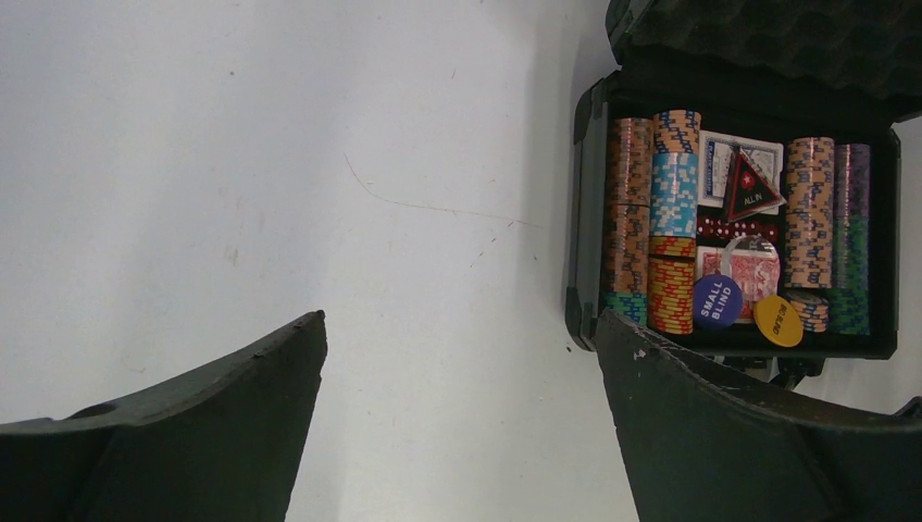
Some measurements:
- how much further forward from the fingertips to the blue disc at column 719, row 294
Answer in centimeters. Round it. Use a full sentence.
- Projected onto the approach axis, the distance from the fingertips to the blue disc at column 719, row 294 comes to 15 cm.
- What is the distance that the fingertips are from the yellow disc at column 779, row 323, in centimeters? Round it. Use a full sentence.
- The yellow disc at column 779, row 323 is located 37 cm from the end effector's fingertips.
- Along the gripper's pointing direction, how far is the fingertip plane from the black case at column 792, row 70, in centimeters? Round it. Use a full sentence.
- In the pointing direction, the distance still to close between the jaws and the black case at column 792, row 70 is 28 cm.
- Would you say the black case at column 792, row 70 is left or right of the gripper? Use a full sentence.
- To line up with the black case at column 792, row 70, the gripper must shift right.
